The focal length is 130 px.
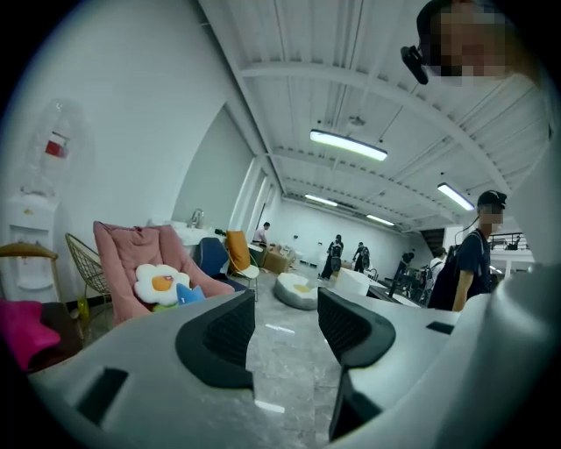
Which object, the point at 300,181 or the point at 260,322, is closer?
the point at 260,322

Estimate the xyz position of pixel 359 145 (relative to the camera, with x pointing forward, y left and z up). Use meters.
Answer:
(1.555, -1.040, 1.123)

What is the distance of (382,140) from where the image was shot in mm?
1623

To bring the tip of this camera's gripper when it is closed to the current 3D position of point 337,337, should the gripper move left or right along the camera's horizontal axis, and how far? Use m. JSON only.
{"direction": "right", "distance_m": 0.024}

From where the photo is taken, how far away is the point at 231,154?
201.2 cm

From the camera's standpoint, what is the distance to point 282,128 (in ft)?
7.011

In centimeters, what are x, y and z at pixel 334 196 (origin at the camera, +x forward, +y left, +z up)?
(411.8, -158.4, 91.6)

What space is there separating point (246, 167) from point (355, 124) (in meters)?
2.222

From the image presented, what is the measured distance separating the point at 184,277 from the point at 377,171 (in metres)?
3.524

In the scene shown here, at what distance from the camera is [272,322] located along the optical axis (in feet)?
4.433

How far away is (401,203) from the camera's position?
3.226 metres

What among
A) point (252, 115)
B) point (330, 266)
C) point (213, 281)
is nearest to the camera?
point (213, 281)

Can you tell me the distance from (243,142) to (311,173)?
200.0 centimetres

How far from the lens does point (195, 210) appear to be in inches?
56.18

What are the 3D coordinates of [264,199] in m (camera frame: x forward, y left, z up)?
(3.883, 0.636, 0.762)

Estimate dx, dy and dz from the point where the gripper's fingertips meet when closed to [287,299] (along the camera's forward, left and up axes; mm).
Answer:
(1762, -14, -1088)

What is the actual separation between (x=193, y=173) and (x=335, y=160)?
2652 millimetres

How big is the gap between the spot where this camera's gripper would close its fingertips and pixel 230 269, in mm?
1689

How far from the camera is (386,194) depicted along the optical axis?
311.1cm

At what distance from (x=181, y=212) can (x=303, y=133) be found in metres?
2.340

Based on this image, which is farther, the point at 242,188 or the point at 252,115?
the point at 242,188

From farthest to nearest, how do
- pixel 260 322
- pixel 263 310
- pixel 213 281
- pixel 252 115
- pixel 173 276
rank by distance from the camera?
1. pixel 252 115
2. pixel 263 310
3. pixel 260 322
4. pixel 213 281
5. pixel 173 276

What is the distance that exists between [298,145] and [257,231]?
2.576m

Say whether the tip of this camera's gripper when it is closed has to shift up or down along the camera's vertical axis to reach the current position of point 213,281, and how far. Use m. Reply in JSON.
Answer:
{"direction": "down", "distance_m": 0.347}

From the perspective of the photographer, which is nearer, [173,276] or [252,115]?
[173,276]

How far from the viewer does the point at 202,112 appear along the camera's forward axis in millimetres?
1019

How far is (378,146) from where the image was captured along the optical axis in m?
1.791
